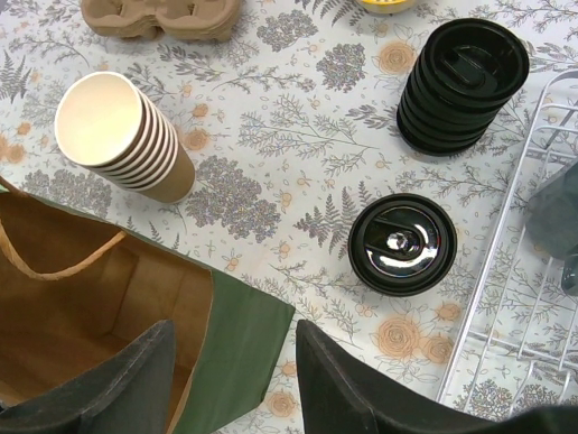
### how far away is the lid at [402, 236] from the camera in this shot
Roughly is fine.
14 inches

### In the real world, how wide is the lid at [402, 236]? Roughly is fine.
3 inches

